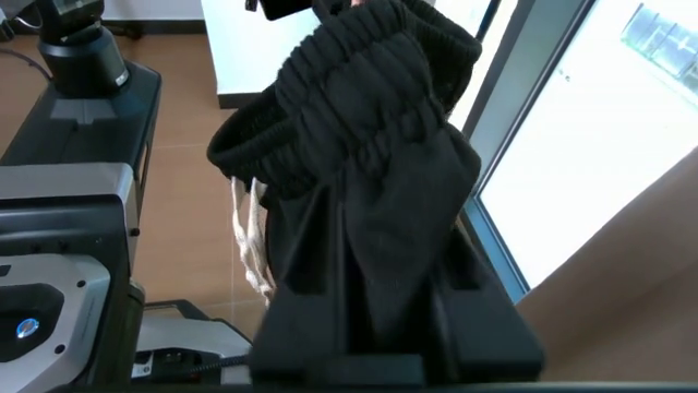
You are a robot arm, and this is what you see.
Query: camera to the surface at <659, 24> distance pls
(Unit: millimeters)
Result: 737
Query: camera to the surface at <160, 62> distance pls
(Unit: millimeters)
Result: 2004
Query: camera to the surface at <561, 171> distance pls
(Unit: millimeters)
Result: 1101
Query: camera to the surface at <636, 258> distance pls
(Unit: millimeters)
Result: 627
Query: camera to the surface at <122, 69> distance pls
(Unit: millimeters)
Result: 492
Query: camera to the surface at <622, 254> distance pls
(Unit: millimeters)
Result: 642
